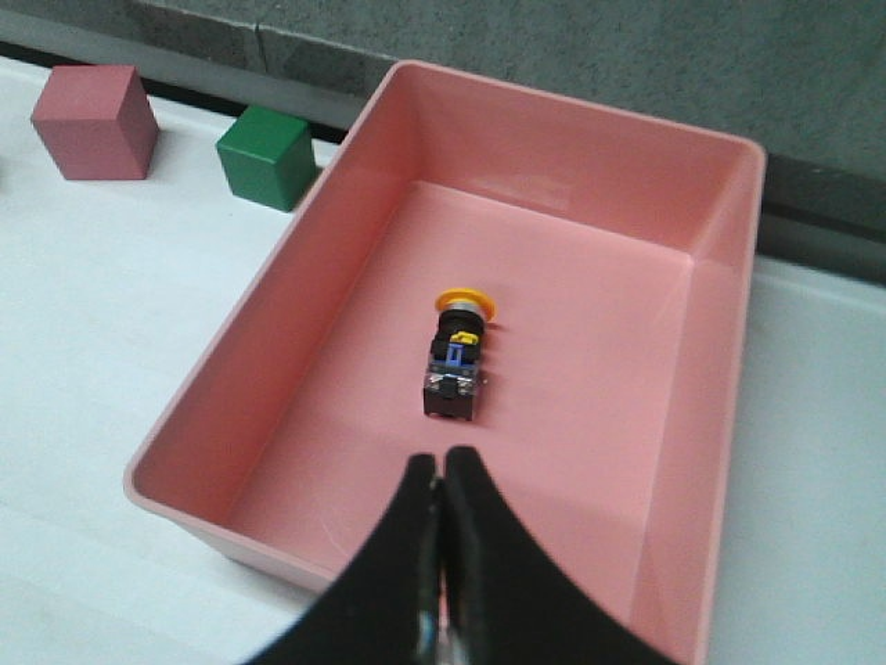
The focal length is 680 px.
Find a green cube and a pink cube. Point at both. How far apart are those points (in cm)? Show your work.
Green cube: pixel (266, 151), depth ≈ 47.6 cm
Pink cube: pixel (93, 121), depth ≈ 47.8 cm
Gap across the image ≈ 12.2 cm
Depth gap = 47.8 − 47.6 = 0.2 cm
Total distance = √(gap across the image² + depth gap²) = √(12.2² + 0.2²) = 12.2 cm
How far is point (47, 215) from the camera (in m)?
0.504
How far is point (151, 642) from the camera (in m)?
0.342
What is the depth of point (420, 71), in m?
0.448
